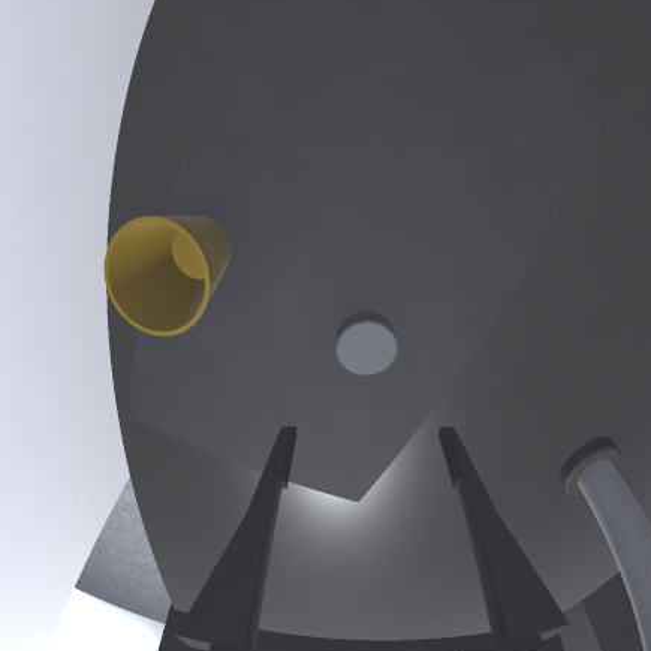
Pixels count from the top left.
Operator: Camera-to-cylinder @ (365, 343) range? I need it in cm. Tell me briefly.
Robot: Somewhere near 26.2 cm.
Operator: Camera-to-pixel (89, 446) range? I need it in cm. Tell me briefly.
Robot: Somewhere near 69.0 cm.
Operator: Camera-to-cup @ (165, 271) range? I need it in cm. Tell me briefly.
Robot: Somewhere near 24.6 cm.
Operator: Camera-to-pixel (216, 104) range? I need it in cm. Tell me briefly.
Robot: Somewhere near 21.2 cm.
